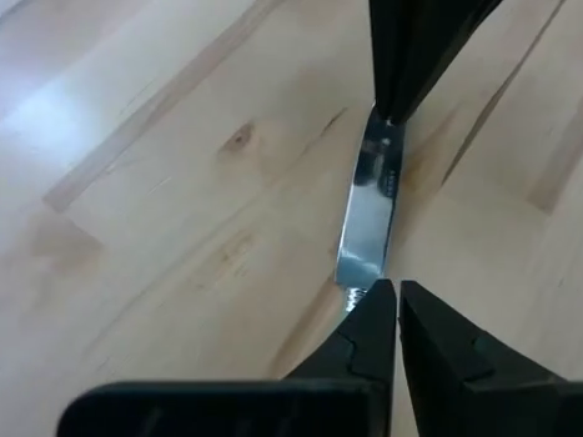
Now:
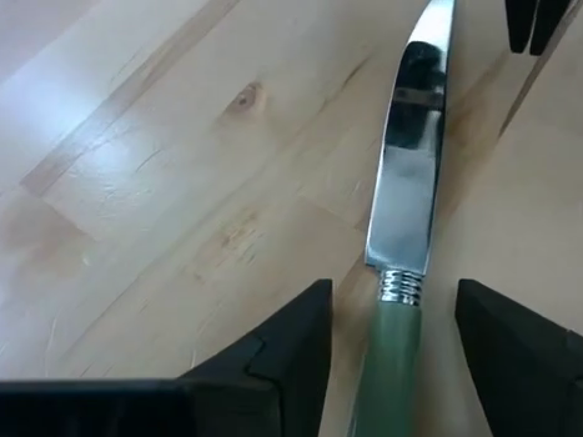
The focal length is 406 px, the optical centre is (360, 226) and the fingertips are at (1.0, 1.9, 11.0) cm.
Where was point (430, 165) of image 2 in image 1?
[387, 203]
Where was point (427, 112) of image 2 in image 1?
[375, 159]
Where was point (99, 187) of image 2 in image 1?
[113, 207]
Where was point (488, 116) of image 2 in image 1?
[435, 167]
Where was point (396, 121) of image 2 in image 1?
[362, 167]
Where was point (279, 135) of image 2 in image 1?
[268, 172]
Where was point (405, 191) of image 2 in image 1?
[367, 226]
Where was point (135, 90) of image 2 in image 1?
[143, 123]
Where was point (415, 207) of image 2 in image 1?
[374, 239]
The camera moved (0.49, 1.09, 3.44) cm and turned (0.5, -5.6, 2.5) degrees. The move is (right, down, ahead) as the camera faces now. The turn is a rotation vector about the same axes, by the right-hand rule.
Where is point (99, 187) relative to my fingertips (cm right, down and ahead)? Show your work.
Match in image 1: (113, 207)
Lens distortion: small
Corrected for the turn = (113, 207) rotated by (-0.5, 5.6, -2.5) degrees = (164, 221)
Disparity in x = 164 - 99 = 65 px
Pixels from centre = 164 - 360 = -196 px
Depth = (focal length * move right - pixels from centre * move ahead) / disparity = (406 * 0.49 - (-196) * 3.44) / 65 = (198.94 - (-674.24)) / 65 = 873.18 / 65 = 13.4 cm
Right of the camera = (x - centre x) * depth / focal length = (99 - 360) * 13.4 / 406 = -8.6 cm
Down from the camera = (y - centre y) * depth / focal length = (187 - 226) * 13.4 / 406 = -1.3 cm
Offset = (right, down, depth) - fingertips = (-8.6, -1.3, 13.4) - (1.0, 1.9, 11.0) = (-9.6, -3.2, 2.4) cm
Between the fingers? no
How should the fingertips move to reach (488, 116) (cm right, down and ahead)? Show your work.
Match in image 1: (435, 167)
Lens distortion: small
Corrected for the turn = (435, 167) rotated by (-0.5, 5.6, -2.5) degrees = (474, 165)
Disparity in y = 165 - 116 = 49 px
Pixels from centre = 165 - 226 = -61 px
Depth = (focal length * move down - pixels from centre * move ahead) / disparity = (406 * 1.09 - (-61) * 3.44) / 49 = (442.54 - (-209.84)) / 49 = 652.38 / 49 = 13.3 cm
Right of the camera = (x - centre x) * depth / focal length = (488 - 360) * 13.3 / 406 = 4.2 cm
Down from the camera = (y - centre y) * depth / focal length = (116 - 226) * 13.3 / 406 = -3.6 cm
Offset = (right, down, depth) - fingertips = (4.2, -3.6, 13.3) - (1.0, 1.9, 11.0) = (3.2, -5.5, 2.3) cm
Between the fingers? no
